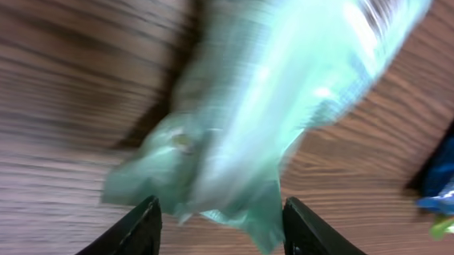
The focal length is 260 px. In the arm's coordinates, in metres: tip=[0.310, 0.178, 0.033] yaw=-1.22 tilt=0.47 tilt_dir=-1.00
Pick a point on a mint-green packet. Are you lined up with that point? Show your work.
Mint-green packet: pixel (243, 123)
Going straight down, the gripper lands at: (218, 208)
Offset right in the image ≈ 0.007 m
Offset up in the image ≈ 0.034 m
Image right, in the arm's axes = (cos(yaw), sin(yaw)) = (cos(-1.22), sin(-1.22)) = (0.344, -0.939)
Image up, in the arm's axes = (-sin(yaw), cos(yaw)) = (0.939, 0.344)
Move = offset right * image right + offset up * image up = 0.007 * (0.344, -0.939) + 0.034 * (0.939, 0.344) = (0.034, 0.005) m
Goal = tip + move = (0.310, 0.178) + (0.034, 0.005) = (0.344, 0.183) m
Length of the move = sqrt(0.034^2 + 0.005^2) = 0.034 m
Lined up (within 0.02 m)? 0.034 >= 0.02, so no
